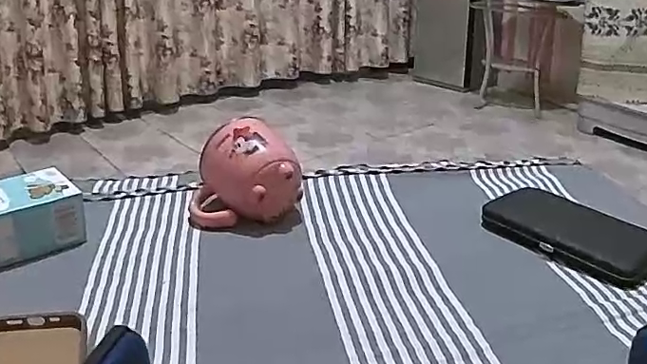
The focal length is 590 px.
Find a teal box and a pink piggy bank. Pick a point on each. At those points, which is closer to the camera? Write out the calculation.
Teal box: pixel (8, 220), depth ≈ 38.9 cm
Pink piggy bank: pixel (251, 173), depth ≈ 47.4 cm
Compare the depths: 38.9 < 47.4
Closer: teal box
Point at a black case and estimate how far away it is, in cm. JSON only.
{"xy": [583, 237], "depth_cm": 45.8}
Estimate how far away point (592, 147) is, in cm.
224.9
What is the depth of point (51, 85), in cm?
209.3
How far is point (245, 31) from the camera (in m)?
2.71
